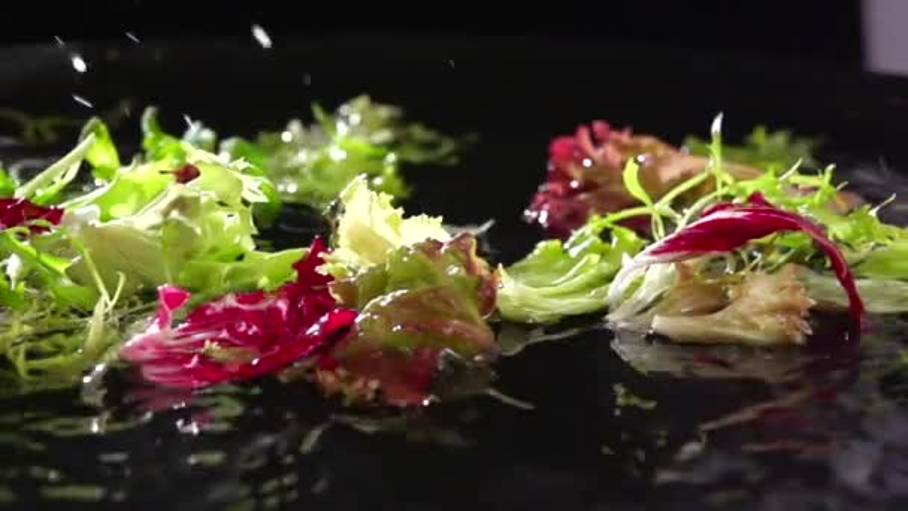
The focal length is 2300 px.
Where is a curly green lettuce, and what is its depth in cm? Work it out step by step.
Position in the image: (344, 150)
Opposite edges: (221, 150), (454, 141)
Apparent size = √((454 − 221)² + (150 − 141)²) = 233 px
Actual size ≈ 10.0 cm
Depth = focal length × actual size / apparent size = 2300 × 10.0 / 233 = 98.7 cm
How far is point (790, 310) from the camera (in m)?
0.720
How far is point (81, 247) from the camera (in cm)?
72.8
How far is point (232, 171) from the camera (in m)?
0.755
